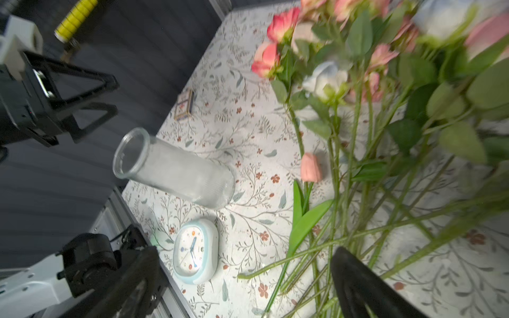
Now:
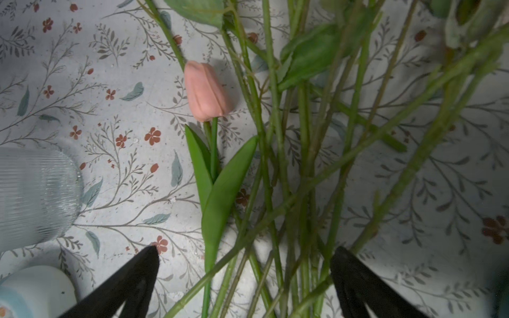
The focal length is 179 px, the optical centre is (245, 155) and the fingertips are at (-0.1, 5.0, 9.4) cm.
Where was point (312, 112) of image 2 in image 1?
[371, 196]
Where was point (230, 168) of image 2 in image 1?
[313, 211]
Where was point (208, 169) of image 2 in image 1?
[302, 207]
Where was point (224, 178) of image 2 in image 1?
[309, 215]
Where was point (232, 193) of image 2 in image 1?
[311, 225]
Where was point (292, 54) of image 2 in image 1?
[361, 167]
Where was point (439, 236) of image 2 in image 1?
[453, 312]
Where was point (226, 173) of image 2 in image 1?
[310, 213]
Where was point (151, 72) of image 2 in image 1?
[283, 146]
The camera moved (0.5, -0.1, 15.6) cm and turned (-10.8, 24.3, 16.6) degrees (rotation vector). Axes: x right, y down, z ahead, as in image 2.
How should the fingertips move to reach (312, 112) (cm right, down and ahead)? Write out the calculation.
Match in image 1: (371, 196)
Lens distortion: small
Corrected for the turn = (371, 196) rotated by (10.8, -24.3, -16.6) degrees = (280, 137)
Disparity in x = 280 - 312 = -32 px
Pixels from centre = 280 - 245 = 35 px
Depth = (focal length * move right - pixels from centre * move ahead) / disparity = (179 * 0.5 - 35 * 15.6) / (-32) = (89.5 - 546) / (-32) = -456.5 / (-32) = 14.3 cm
Right of the camera: about 5.3 cm
Down from the camera: about -3.2 cm
From the fingertips = (right, down, depth) - fingertips = (5.3, -3.2, 14.3) - (-0.1, 5.0, 9.4) = (5.4, -8.2, 4.9) cm
Between the fingers? no
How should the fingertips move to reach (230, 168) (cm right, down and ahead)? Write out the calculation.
Match in image 1: (313, 211)
Lens distortion: small, but non-square pixels can throw off triangulation
Depth by eye: about 13.1 cm
Right of the camera = (x - centre x) * depth / focal length = (230 - 245) * 13.1 / 179 = -1.1 cm
Down from the camera = (y - centre y) * depth / focal length = (168 - 155) * 13.1 / 179 = 1.0 cm
From the fingertips = (right, down, depth) - fingertips = (-1.1, 1.0, 13.1) - (-0.1, 5.0, 9.4) = (-1.0, -4.0, 3.7) cm
Between the fingers? no
